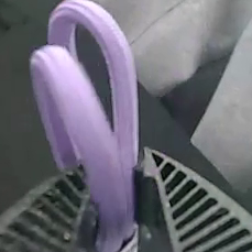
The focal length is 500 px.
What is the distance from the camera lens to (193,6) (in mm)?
661

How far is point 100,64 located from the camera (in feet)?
1.961

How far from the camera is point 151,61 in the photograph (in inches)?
28.17

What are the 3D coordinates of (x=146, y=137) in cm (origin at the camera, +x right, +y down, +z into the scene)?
(2.3, 1.2, 54.7)

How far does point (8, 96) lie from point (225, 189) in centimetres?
24.8

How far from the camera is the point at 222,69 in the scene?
69.5 cm

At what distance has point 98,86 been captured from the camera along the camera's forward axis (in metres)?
0.572

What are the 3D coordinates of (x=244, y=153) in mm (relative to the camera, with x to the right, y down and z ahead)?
(155, 36, 647)

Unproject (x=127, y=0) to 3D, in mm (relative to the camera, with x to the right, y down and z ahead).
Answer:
(1, -189, 736)

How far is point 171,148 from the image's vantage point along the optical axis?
547 mm

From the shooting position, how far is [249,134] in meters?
0.632

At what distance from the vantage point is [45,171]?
479 mm

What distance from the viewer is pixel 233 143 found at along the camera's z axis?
0.648 metres
